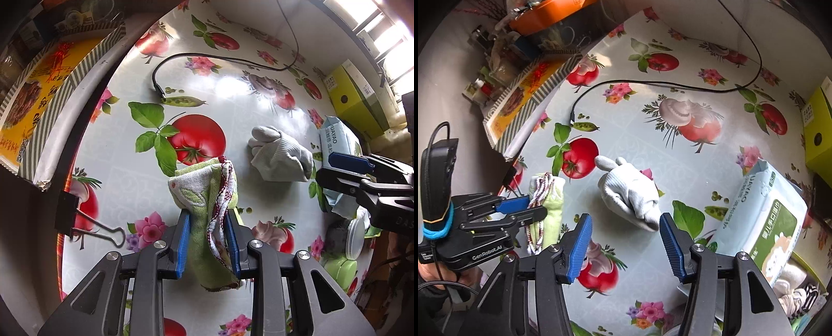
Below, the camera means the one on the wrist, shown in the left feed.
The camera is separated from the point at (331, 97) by 31.2 cm.
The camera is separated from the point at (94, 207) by 13.7 cm.
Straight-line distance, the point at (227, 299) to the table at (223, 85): 29.0 cm.
